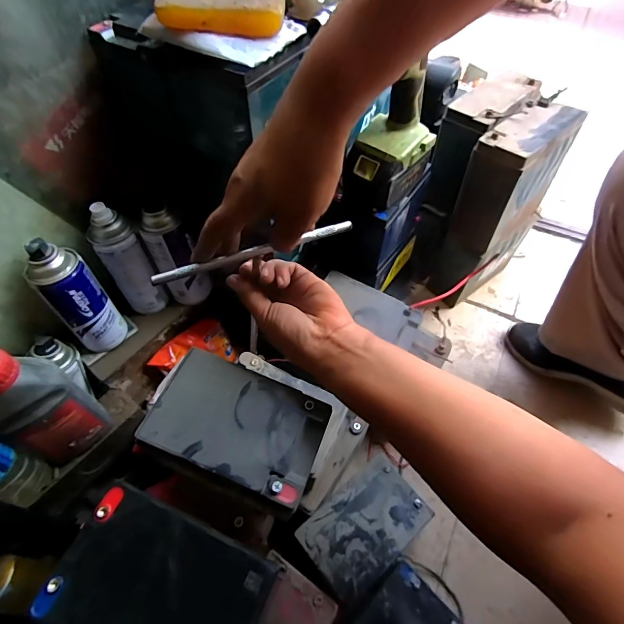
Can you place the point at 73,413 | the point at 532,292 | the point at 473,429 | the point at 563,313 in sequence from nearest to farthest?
the point at 473,429 → the point at 73,413 → the point at 563,313 → the point at 532,292

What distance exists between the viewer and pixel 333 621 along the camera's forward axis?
41.7 centimetres

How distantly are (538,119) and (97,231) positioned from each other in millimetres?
613

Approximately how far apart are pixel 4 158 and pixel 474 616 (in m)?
0.752

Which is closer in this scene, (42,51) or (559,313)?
(42,51)

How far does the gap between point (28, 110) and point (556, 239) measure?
3.242ft

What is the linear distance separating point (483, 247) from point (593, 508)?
0.491m

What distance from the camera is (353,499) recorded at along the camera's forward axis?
1.585ft

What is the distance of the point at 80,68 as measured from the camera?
39.8 centimetres

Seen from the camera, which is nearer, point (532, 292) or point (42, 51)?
point (42, 51)

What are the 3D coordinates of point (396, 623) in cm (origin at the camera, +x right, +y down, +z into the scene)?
(8.8, 32.7, 40.9)

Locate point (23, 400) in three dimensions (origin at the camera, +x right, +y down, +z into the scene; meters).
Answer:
(-0.287, 0.088, 0.388)

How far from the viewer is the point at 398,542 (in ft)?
1.504

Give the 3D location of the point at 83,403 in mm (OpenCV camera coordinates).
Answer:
(-268, 107, 456)

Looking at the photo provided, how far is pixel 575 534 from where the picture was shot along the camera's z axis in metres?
0.216

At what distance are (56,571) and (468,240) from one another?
0.708m

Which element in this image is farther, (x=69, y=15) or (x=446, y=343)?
(x=446, y=343)

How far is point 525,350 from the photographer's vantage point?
704 millimetres

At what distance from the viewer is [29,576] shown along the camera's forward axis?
416 millimetres

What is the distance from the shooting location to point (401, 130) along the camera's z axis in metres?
0.476

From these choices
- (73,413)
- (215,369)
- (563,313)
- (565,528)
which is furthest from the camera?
(563,313)

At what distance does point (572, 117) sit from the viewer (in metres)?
0.562

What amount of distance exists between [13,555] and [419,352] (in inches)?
21.96
